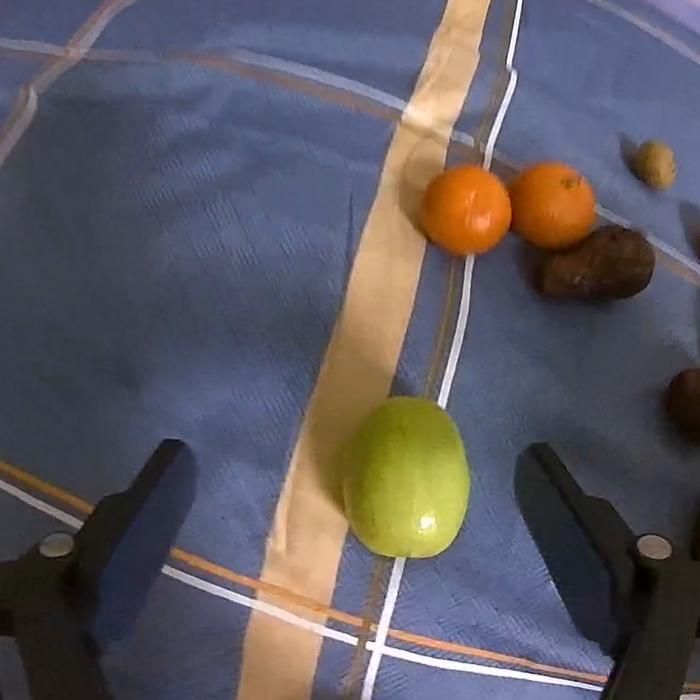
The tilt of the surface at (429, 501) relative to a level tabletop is 13°.
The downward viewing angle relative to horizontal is 72°.
